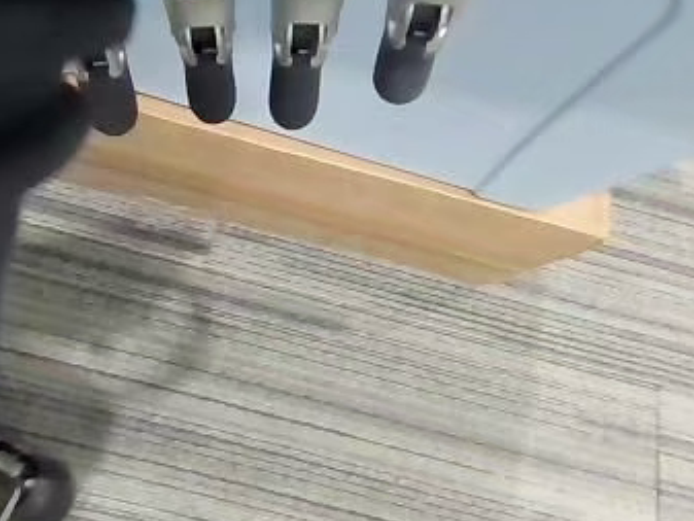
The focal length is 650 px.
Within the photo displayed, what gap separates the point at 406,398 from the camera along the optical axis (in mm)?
632

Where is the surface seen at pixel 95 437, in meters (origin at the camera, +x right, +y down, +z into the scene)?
(-0.206, 0.147, 0.516)

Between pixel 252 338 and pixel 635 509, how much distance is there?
1.246ft

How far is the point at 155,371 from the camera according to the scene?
1.798 ft

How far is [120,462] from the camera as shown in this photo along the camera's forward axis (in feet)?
1.706

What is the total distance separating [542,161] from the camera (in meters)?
0.425

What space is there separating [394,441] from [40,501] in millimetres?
307

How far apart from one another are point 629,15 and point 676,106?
81 mm

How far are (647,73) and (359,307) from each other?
0.366m

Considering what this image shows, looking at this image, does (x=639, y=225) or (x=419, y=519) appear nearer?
(x=419, y=519)

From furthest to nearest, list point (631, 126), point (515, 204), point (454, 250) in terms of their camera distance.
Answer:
point (454, 250)
point (515, 204)
point (631, 126)

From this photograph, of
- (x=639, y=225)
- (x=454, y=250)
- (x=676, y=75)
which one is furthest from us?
(x=639, y=225)

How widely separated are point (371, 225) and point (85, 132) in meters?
0.484

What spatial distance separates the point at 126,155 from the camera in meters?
0.482

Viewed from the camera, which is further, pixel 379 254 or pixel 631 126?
pixel 379 254

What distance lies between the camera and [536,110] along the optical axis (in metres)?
0.365

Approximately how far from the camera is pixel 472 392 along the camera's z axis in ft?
2.157

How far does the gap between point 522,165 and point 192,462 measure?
1.144 ft

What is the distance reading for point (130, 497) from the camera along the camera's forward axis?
51.8 centimetres

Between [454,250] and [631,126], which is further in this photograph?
[454,250]

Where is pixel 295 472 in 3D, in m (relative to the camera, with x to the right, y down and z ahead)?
(-0.047, 0.182, 0.577)

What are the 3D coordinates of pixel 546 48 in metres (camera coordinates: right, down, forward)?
(0.089, -0.097, 0.312)

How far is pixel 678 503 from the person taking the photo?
690 millimetres
